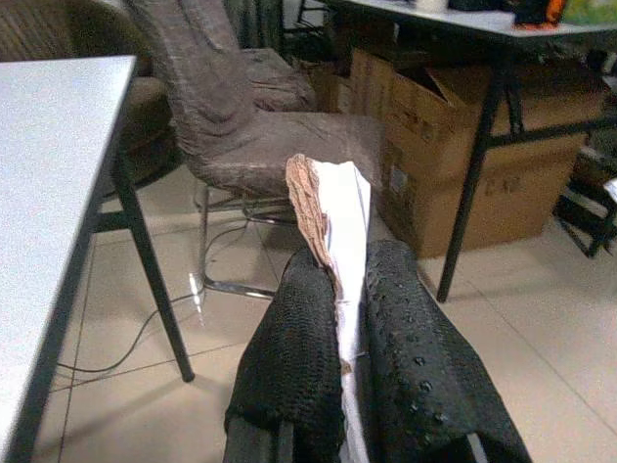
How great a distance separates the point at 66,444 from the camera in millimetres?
800

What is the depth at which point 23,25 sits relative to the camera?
1.335 m

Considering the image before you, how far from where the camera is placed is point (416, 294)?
0.235 feet

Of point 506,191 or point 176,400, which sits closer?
point 176,400

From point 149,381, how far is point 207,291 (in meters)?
0.279

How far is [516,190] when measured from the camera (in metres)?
1.148

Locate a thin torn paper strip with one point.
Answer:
(335, 234)

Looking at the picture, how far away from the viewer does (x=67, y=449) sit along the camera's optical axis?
2.605ft

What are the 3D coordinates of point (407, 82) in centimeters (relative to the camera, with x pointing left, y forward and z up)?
(-27.0, 109.1, 40.7)

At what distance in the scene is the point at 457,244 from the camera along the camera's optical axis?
3.183 feet

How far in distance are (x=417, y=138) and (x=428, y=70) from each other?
17.4 centimetres

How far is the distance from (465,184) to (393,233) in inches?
17.31

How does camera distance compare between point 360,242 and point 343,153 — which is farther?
point 343,153

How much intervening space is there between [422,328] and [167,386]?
3.133 ft

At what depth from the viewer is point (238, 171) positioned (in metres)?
0.874

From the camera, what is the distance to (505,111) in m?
0.900

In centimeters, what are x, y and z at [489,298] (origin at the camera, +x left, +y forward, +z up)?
(-49.9, 109.6, -18.4)

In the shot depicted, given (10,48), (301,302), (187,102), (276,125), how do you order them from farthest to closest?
(10,48), (276,125), (187,102), (301,302)
